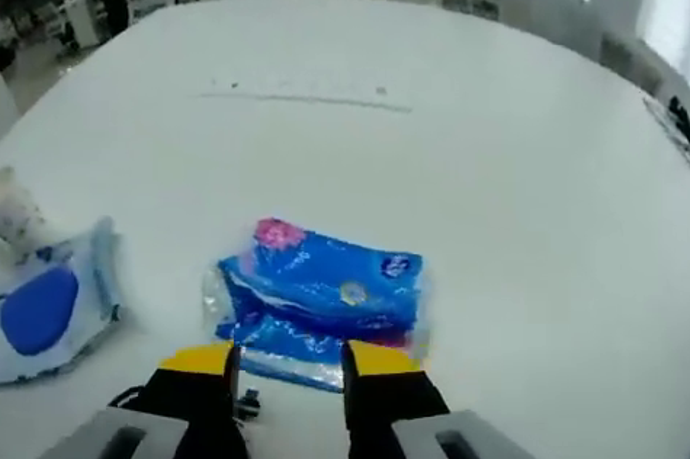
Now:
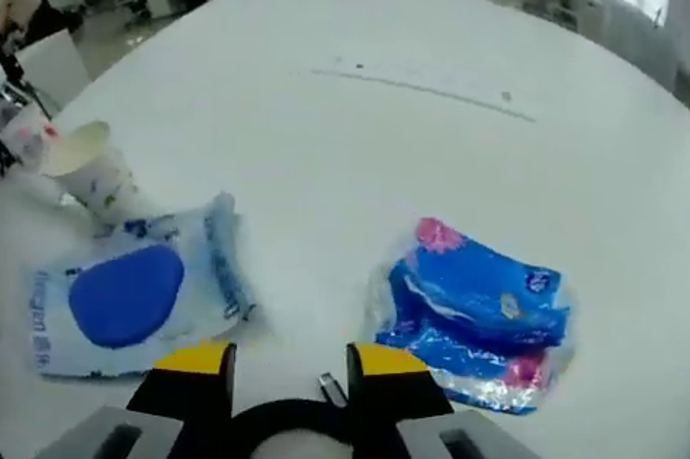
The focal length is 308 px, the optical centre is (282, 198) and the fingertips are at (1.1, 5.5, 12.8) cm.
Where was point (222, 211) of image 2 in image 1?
[102, 232]
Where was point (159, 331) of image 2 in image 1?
[62, 337]
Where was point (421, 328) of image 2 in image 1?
[262, 319]
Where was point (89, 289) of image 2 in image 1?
[13, 310]
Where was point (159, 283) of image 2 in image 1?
[59, 298]
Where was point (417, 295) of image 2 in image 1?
[245, 288]
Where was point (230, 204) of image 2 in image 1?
[108, 225]
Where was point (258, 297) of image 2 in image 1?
[129, 301]
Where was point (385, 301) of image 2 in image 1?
[217, 295]
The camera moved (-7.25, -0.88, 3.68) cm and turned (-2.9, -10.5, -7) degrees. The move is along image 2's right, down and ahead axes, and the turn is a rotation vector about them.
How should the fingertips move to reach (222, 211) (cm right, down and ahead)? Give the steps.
Match in image 1: (102, 232)
Lens distortion: too large to triangulate
Depth by eye ≈ 22.4 cm
Right of the camera = (x − centre x) × depth ÷ focal length = (222 − 282) × 22.4 ÷ 308 = -4.4 cm
Down from the camera = (y − centre y) × depth ÷ focal length = (211 − 198) × 22.4 ÷ 308 = 0.9 cm
From the fingertips = (right, down, depth) − fingertips = (-4.4, 0.9, 22.4) − (1.1, 5.5, 12.8) = (-5.5, -4.6, 9.6) cm
If I closed now, would that point be between the fingertips? no
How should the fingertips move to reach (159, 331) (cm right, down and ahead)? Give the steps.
Match in image 1: (62, 337)
Lens distortion: too large to triangulate
Depth by eye ≈ 18.7 cm
Right of the camera ≈ -8.6 cm
Down from the camera ≈ 9.3 cm
From the fingertips = (right, down, depth) − fingertips = (-8.6, 9.3, 18.7) − (1.1, 5.5, 12.8) = (-9.7, 3.8, 5.9) cm
If I closed now, would that point be between the fingertips? no
